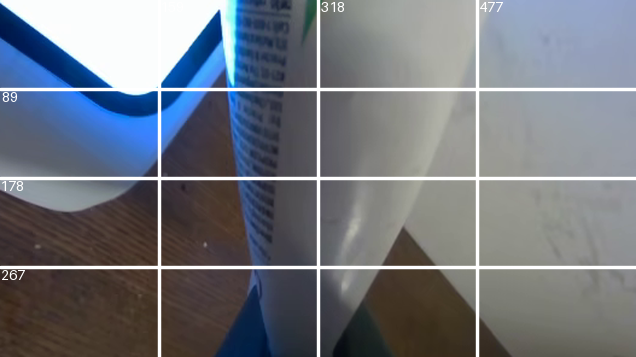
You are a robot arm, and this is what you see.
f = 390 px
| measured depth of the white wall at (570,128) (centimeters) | 21.1 |
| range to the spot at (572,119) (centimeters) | 20.5 |
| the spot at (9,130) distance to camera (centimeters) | 9.9 |
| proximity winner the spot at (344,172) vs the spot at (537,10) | spot at (344,172) |
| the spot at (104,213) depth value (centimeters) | 16.4 |
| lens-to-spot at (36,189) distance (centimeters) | 12.2 |
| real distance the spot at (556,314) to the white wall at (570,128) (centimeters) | 27.7 |
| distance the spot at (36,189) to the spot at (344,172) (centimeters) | 11.5 |
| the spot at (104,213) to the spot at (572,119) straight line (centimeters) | 23.1 |
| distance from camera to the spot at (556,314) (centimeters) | 40.8 |
